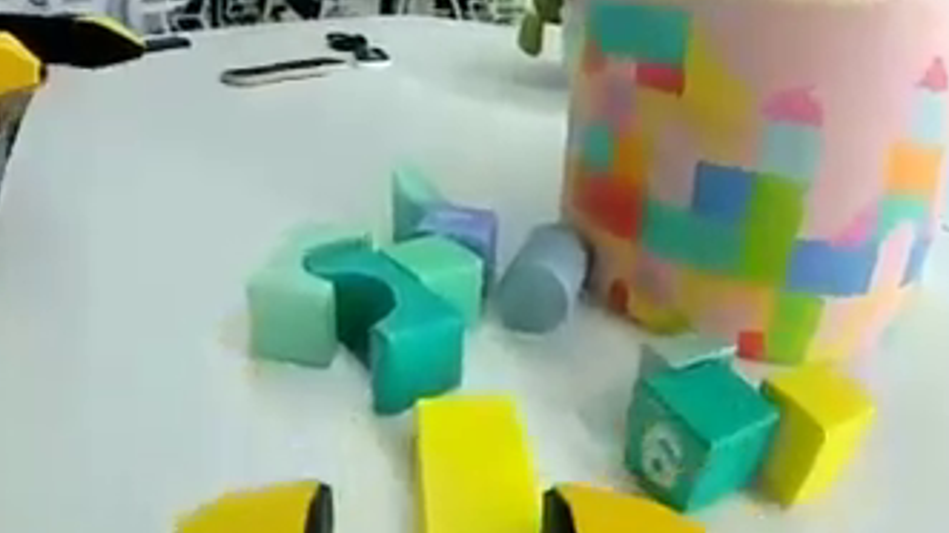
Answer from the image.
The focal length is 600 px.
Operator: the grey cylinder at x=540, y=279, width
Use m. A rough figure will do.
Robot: 0.03 m
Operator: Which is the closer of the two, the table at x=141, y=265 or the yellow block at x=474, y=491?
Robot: the yellow block
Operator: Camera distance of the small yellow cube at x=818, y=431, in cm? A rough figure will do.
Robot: 13 cm
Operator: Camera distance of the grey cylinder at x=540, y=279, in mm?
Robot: 221 mm
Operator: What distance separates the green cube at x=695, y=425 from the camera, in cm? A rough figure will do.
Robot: 14 cm
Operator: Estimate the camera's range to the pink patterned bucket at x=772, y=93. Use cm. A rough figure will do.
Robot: 17 cm
